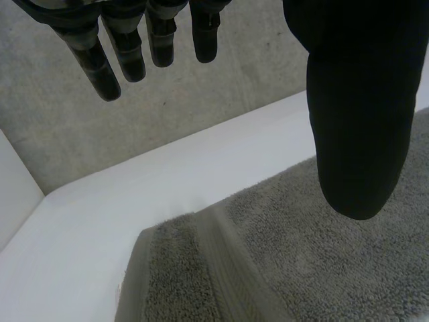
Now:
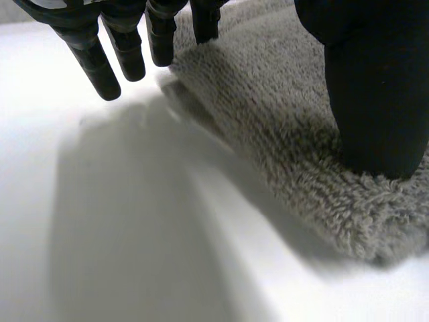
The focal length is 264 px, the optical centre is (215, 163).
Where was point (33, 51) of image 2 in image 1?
[211, 170]
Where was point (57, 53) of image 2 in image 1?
[229, 169]
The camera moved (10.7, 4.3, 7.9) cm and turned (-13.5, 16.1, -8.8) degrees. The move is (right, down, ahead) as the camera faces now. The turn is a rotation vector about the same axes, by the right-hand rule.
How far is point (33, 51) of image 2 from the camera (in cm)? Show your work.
In image 1: (211, 170)
Lens distortion: small
Corrected for the turn = (211, 170) rotated by (13.5, -16.1, 8.8) degrees = (137, 99)
Disparity in x = 137 - 33 = 104 px
Pixels from centre = 137 - 215 = -78 px
Depth = (focal length · move right - pixels from centre · move ahead) / disparity = (264 · 10.7 - (-78) · 7.9) / 104 = (2824.8 - (-616.2)) / 104 = 3441 / 104 = 33.1 cm
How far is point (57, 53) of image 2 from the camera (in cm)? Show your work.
In image 1: (229, 169)
Lens distortion: small
Corrected for the turn = (229, 169) rotated by (13.5, -16.1, 8.8) degrees = (157, 101)
Disparity in x = 157 - 57 = 100 px
Pixels from centre = 157 - 215 = -58 px
Depth = (focal length · move right - pixels from centre · move ahead) / disparity = (264 · 10.7 - (-58) · 7.9) / 100 = (2824.8 - (-458.2)) / 100 = 3283 / 100 = 32.8 cm
